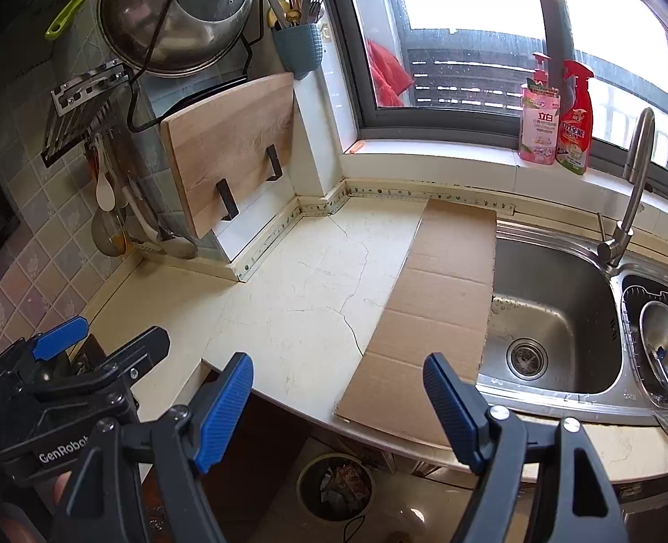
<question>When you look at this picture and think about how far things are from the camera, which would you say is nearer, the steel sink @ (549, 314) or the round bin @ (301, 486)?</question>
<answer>steel sink</answer>
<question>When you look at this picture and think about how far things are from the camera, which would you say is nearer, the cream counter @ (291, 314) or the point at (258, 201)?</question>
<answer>cream counter @ (291, 314)</answer>
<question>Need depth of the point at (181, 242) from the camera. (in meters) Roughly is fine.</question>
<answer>0.54</answer>
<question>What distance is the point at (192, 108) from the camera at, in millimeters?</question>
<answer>293</answer>
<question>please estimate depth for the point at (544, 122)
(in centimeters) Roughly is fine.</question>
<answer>40</answer>
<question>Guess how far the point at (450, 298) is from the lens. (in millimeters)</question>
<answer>406</answer>
